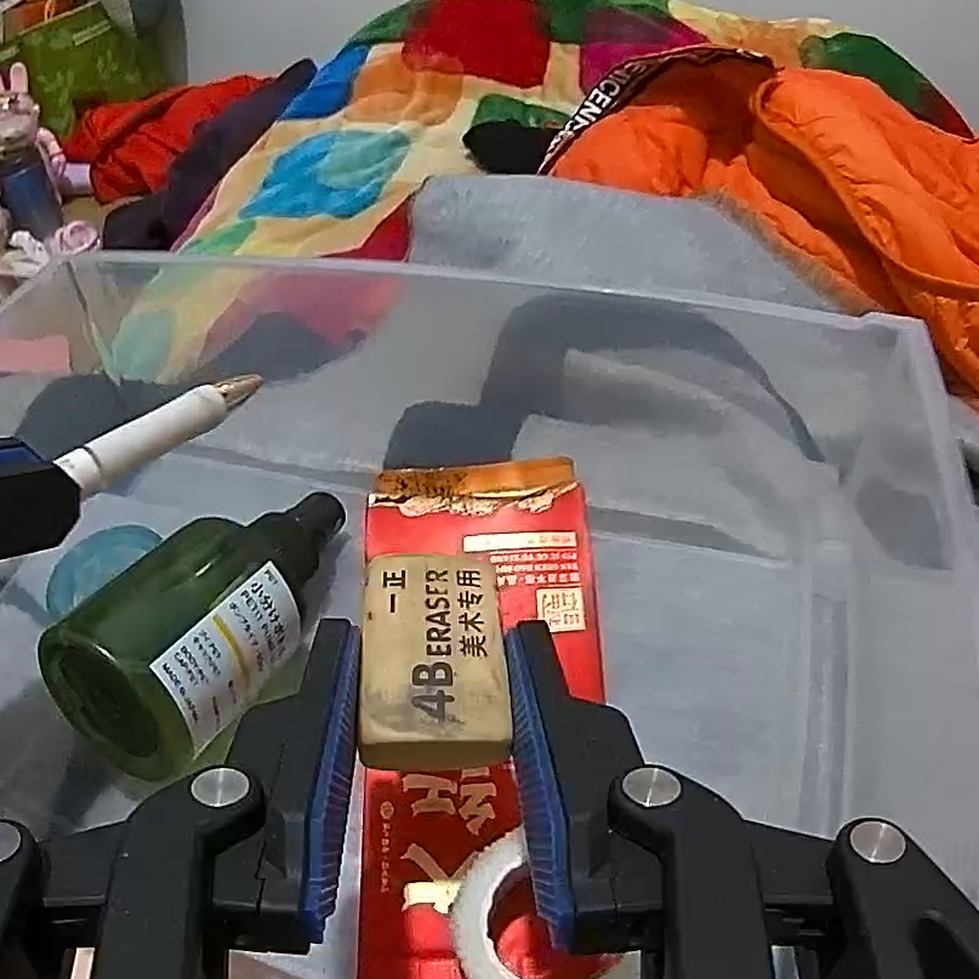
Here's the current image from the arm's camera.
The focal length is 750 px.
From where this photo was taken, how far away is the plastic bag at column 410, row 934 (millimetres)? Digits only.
132
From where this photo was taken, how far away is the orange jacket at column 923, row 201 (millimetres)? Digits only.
335
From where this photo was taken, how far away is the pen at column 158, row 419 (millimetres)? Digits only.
172
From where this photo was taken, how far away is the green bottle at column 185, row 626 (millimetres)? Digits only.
145
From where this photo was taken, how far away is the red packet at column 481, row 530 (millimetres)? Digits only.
179
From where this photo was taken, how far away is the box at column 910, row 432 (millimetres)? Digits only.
135
